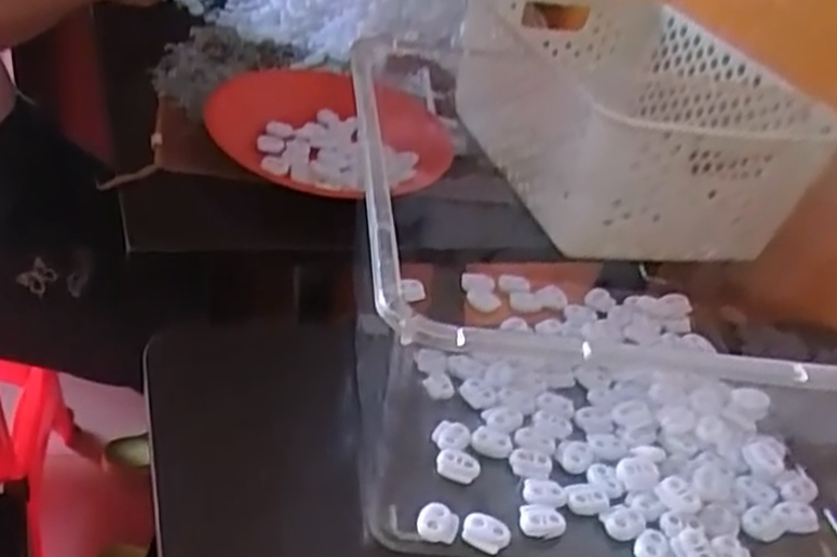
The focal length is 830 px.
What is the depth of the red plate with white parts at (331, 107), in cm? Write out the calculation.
Edge pixels: (205, 104), (451, 165)
True span ≈ 21.0 cm
Apparent span = √((451 - 205)² + (165 - 104)²) = 253 px
Distance from the camera = focal length × true span / apparent span = 830 × 21.0 / 253 = 68.9 cm
